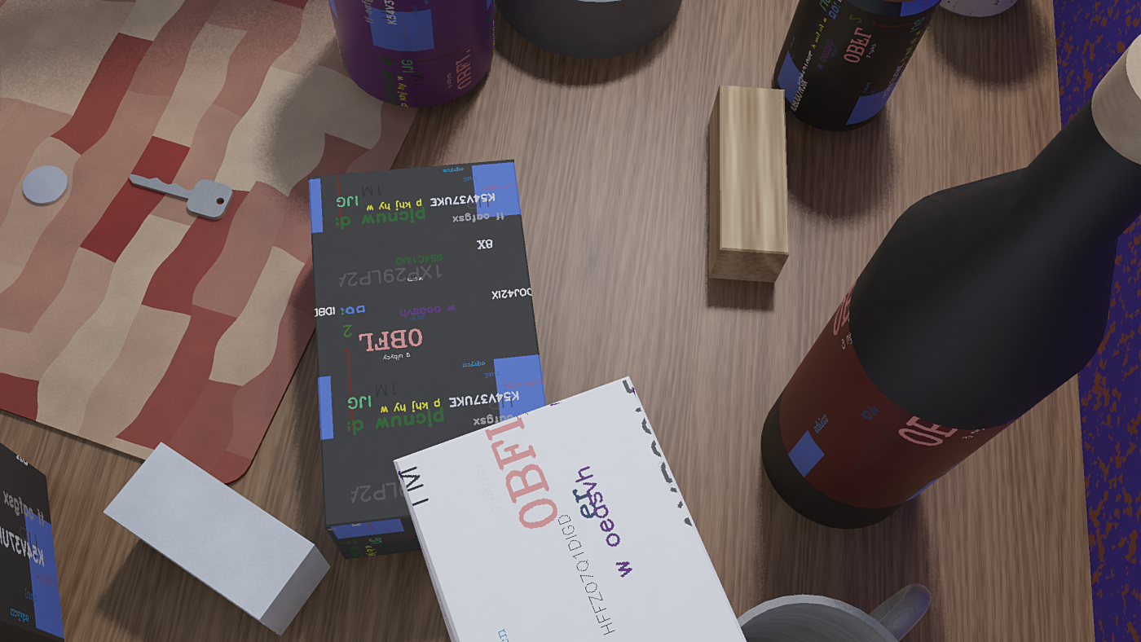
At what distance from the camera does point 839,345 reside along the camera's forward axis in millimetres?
410

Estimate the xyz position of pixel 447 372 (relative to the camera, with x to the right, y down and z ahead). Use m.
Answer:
(-0.052, 0.022, 0.472)

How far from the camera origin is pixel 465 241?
0.497 meters

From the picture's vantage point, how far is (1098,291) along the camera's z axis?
12.99 inches

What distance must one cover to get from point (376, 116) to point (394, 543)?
0.235 meters

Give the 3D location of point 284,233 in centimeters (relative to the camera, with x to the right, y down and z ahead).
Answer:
(-14.5, -4.4, 56.6)

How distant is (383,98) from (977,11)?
1.116 ft

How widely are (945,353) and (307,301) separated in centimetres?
31.9

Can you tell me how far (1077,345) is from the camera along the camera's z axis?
0.344 metres

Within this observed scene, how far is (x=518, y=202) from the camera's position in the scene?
50.7cm

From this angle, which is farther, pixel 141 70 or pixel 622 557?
pixel 141 70

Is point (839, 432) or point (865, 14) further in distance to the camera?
point (865, 14)

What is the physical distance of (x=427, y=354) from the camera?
47.5 cm

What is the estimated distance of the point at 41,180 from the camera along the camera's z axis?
1.863 ft

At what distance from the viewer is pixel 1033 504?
0.533 meters

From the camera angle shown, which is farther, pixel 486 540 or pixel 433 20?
pixel 433 20

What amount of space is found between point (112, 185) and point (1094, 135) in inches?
18.43

